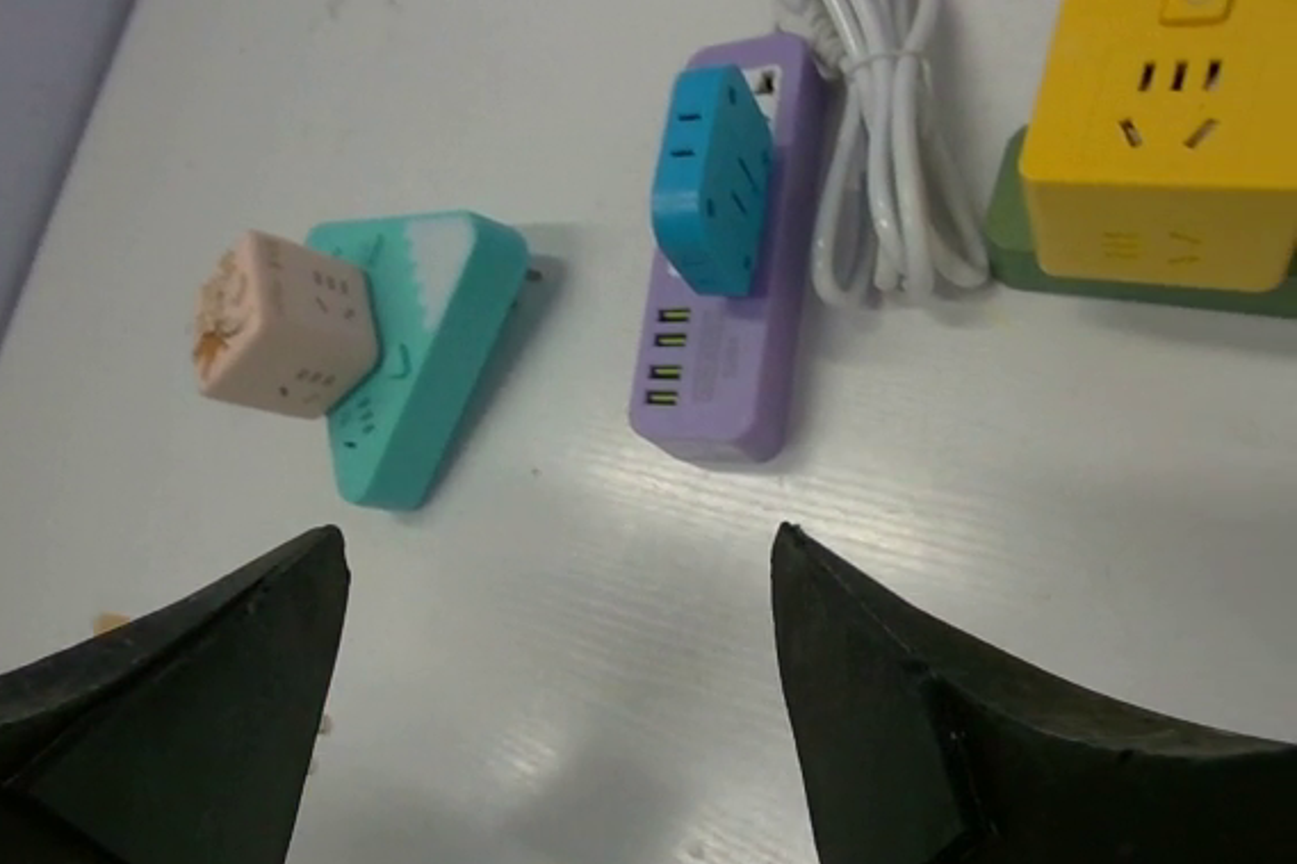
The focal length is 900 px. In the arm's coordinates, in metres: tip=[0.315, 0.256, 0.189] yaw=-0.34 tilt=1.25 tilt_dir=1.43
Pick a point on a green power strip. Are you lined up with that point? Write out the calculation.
Green power strip: pixel (1006, 229)
Going straight down, the gripper lands at: (858, 645)
Offset right in the image: about 0.065 m
Offset up in the image: about 0.119 m
Image right, in the arm's axes = (cos(yaw), sin(yaw)) = (cos(-0.34), sin(-0.34)) = (0.943, -0.333)
Image up, in the arm's axes = (-sin(yaw), cos(yaw)) = (0.333, 0.943)
Move = offset right * image right + offset up * image up = 0.065 * (0.943, -0.333) + 0.119 * (0.333, 0.943) = (0.101, 0.091) m
Target = tip + move = (0.315, 0.256) + (0.101, 0.091) = (0.416, 0.347) m
Length of the move = sqrt(0.101^2 + 0.091^2) = 0.136 m
Lined up (within 0.02 m)? 0.136 >= 0.02, so no
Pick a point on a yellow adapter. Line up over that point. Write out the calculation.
Yellow adapter: pixel (1156, 167)
Going straight down, the gripper lands at: (858, 645)
Offset right in the image: about 0.101 m
Offset up in the image: about 0.092 m
Image right, in the arm's axes = (cos(yaw), sin(yaw)) = (cos(-0.34), sin(-0.34)) = (0.943, -0.333)
Image up, in the arm's axes = (-sin(yaw), cos(yaw)) = (0.333, 0.943)
Move = offset right * image right + offset up * image up = 0.101 * (0.943, -0.333) + 0.092 * (0.333, 0.943) = (0.126, 0.053) m
Target = tip + move = (0.315, 0.256) + (0.126, 0.053) = (0.441, 0.309) m
Length of the move = sqrt(0.126^2 + 0.053^2) = 0.137 m
Lined up before the move (within 0.02 m)? 0.137 >= 0.02, so no
